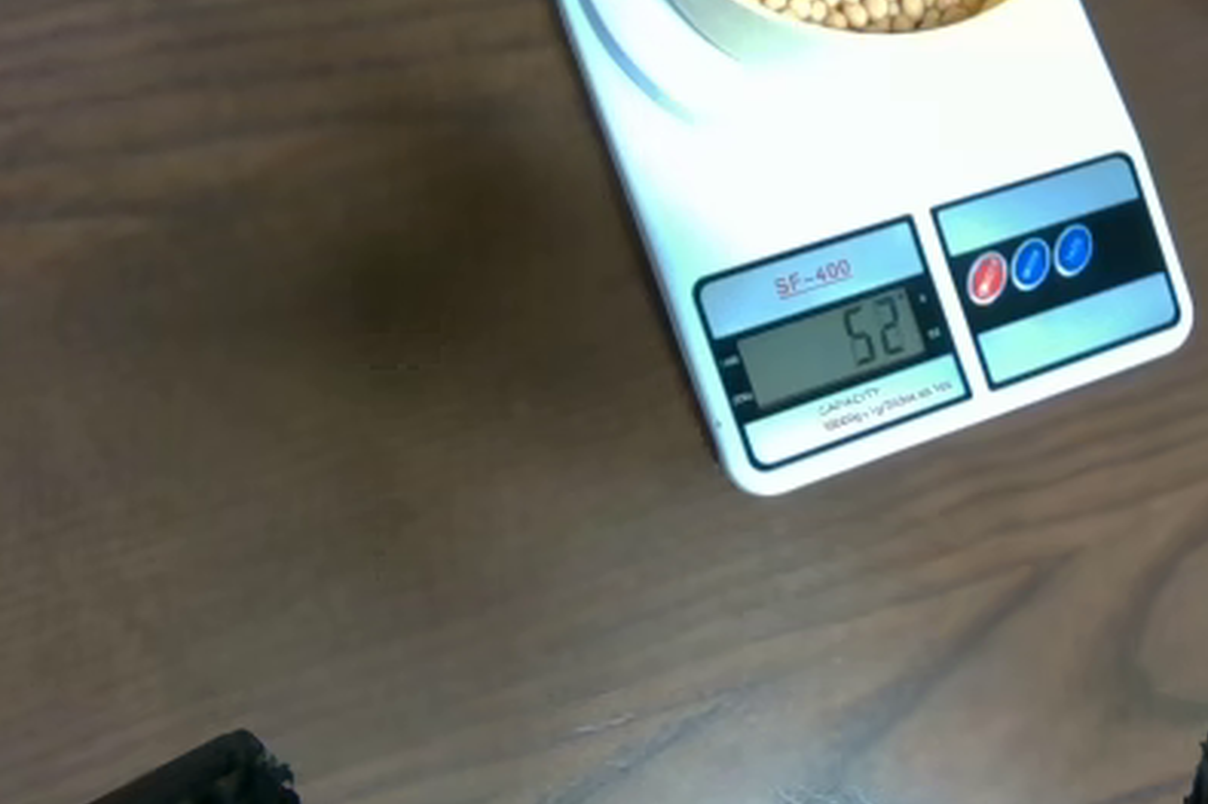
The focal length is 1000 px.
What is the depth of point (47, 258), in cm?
26.5
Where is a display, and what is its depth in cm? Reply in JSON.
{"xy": [842, 343], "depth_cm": 27.8}
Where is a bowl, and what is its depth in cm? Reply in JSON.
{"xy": [759, 38], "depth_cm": 23.6}
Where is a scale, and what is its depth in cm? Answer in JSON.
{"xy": [897, 200], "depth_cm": 28.2}
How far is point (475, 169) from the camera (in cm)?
28.7
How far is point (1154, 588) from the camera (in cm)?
30.0
